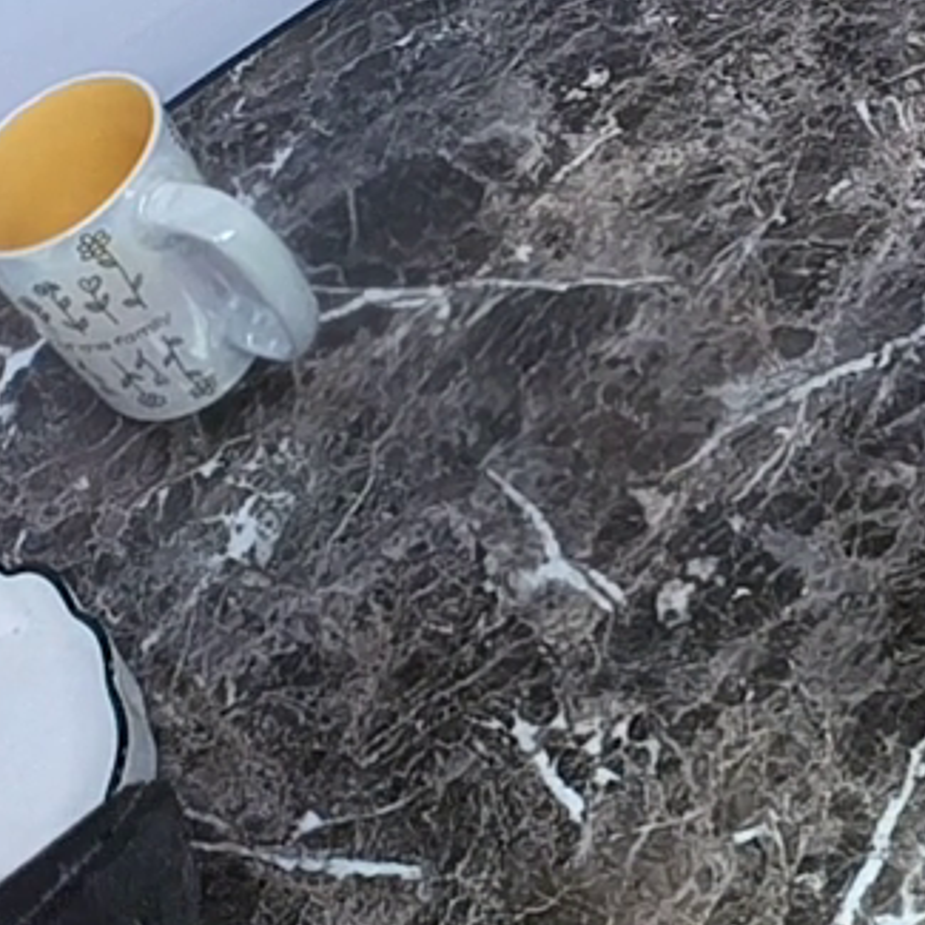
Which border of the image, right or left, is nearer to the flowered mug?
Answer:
left
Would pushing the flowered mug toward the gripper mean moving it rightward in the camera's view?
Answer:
yes
